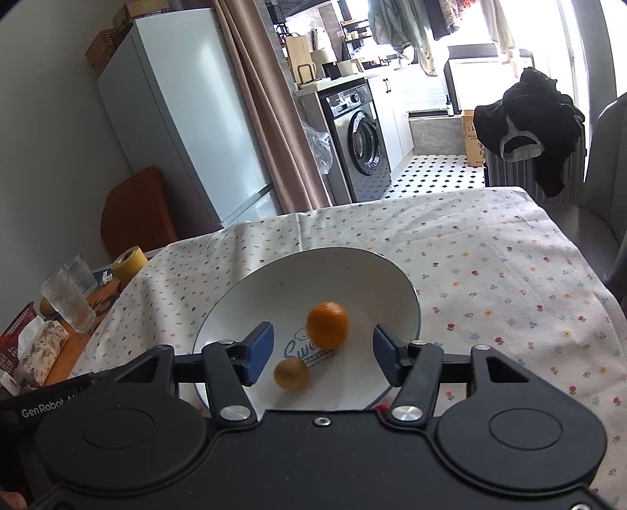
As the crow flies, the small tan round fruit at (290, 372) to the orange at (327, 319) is 5.3cm.
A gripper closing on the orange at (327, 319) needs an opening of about 3.5cm.
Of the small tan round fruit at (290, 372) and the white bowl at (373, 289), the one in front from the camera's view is the small tan round fruit.
